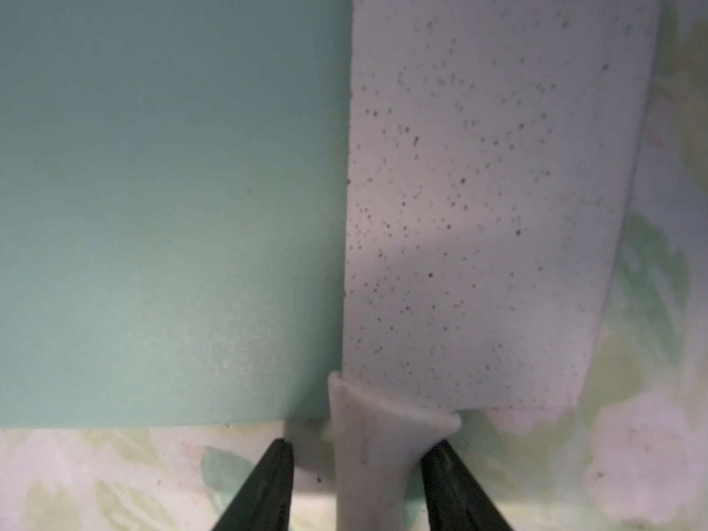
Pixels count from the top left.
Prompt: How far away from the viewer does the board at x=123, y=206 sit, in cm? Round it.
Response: 8 cm

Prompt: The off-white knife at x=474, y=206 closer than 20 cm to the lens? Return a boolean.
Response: true

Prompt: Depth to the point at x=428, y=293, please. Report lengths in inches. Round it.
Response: 3 in

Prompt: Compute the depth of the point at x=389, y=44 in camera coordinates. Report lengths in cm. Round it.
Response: 7 cm

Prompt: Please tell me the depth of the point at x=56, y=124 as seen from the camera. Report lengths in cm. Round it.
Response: 7 cm

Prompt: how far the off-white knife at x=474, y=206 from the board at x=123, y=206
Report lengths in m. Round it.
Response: 0.09 m

